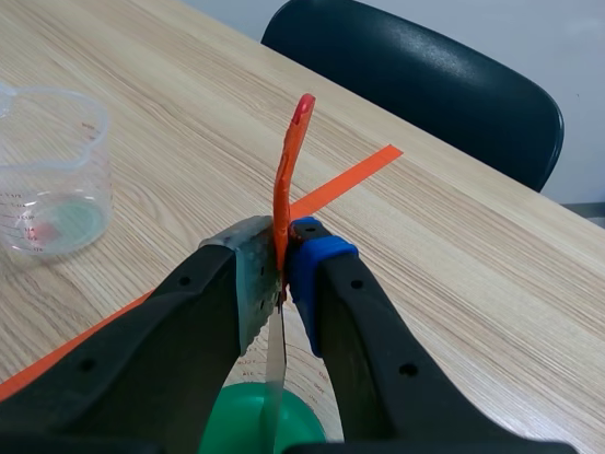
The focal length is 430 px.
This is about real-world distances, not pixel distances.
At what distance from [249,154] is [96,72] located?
0.219 meters

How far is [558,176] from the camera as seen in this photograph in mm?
1434

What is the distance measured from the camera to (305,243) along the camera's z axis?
0.109m

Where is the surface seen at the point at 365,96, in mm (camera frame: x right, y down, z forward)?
(86, -177, 576)

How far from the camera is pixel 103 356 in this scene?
67mm

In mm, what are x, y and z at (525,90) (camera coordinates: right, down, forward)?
(259, -159, 479)

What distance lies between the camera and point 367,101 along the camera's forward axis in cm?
53.9

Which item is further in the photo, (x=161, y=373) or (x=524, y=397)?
(x=524, y=397)

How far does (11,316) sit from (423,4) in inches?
37.51

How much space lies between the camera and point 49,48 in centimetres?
51.4

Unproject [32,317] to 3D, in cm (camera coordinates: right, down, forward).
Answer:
(-16.7, 5.6, 27.2)

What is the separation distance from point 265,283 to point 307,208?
263 millimetres

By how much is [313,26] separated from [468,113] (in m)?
0.250

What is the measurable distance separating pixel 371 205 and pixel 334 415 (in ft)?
0.655

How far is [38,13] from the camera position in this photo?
0.574 metres

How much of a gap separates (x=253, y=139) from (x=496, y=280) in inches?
10.56

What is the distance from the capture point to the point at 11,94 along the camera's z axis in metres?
0.291

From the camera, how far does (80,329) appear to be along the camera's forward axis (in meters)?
0.269

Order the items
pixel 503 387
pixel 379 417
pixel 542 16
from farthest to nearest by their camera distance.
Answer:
1. pixel 542 16
2. pixel 503 387
3. pixel 379 417

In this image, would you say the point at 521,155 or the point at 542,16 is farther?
the point at 542,16

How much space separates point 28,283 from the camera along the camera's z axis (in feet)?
0.944

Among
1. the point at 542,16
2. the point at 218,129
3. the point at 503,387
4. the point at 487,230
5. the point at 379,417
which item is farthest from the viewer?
the point at 542,16

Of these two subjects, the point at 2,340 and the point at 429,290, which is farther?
the point at 429,290
